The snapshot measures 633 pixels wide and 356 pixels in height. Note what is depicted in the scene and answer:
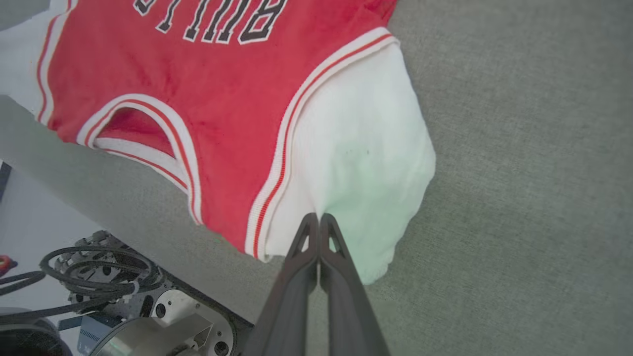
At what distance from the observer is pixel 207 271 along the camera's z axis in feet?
0.692

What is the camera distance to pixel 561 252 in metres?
0.141

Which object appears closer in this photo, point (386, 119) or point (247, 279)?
point (386, 119)

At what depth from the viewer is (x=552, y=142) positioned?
0.482ft

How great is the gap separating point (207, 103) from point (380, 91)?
132mm

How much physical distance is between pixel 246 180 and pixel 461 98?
0.155 m

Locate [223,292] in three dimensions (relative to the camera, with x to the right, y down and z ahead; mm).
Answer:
(-78, 98, 207)

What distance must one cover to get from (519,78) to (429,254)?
0.128 metres

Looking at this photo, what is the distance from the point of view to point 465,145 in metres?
0.157

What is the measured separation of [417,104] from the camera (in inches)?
6.01

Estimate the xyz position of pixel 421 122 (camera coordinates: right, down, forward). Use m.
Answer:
(0.066, -0.034, 0.152)

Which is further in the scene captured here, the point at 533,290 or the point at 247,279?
the point at 247,279

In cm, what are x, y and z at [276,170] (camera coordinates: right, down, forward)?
(-2.5, -0.5, 15.9)

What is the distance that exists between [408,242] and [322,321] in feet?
0.286

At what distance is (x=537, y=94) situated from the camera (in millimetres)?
151

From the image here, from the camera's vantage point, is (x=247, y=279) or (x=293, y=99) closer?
(x=293, y=99)

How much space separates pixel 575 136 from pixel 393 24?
0.138 metres

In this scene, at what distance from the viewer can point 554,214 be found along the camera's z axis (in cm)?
14.4

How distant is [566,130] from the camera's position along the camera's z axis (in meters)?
0.146

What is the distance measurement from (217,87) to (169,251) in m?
0.152

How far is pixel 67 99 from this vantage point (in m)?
0.229
